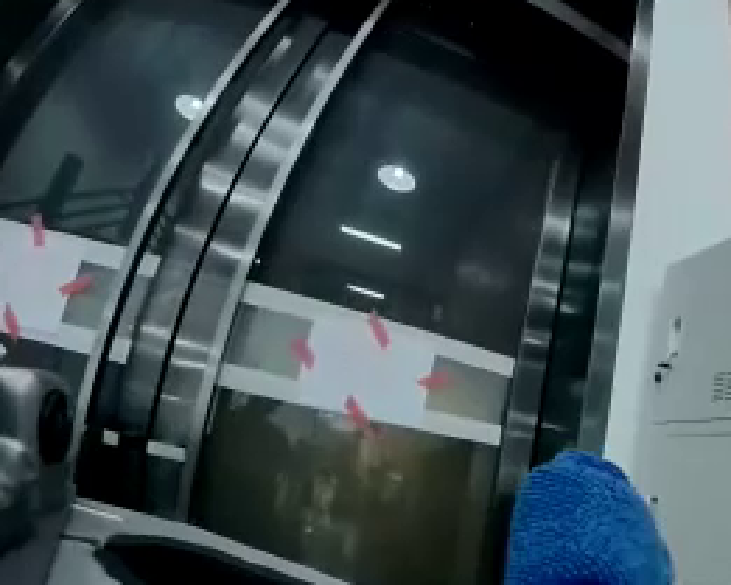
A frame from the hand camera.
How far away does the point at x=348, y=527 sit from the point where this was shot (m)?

About 0.913 meters from the camera.

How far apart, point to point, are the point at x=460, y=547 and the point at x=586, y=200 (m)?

1.049 meters

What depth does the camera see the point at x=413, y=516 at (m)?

Close to 0.926 meters.

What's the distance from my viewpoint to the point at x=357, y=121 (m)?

Its depth is about 1.274 meters.

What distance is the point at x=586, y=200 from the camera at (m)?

Roughly 1.182 meters.

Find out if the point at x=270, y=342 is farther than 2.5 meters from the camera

No.

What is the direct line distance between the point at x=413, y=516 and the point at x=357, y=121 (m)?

1.051 meters

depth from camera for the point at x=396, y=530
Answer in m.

Looks like 0.914 meters.

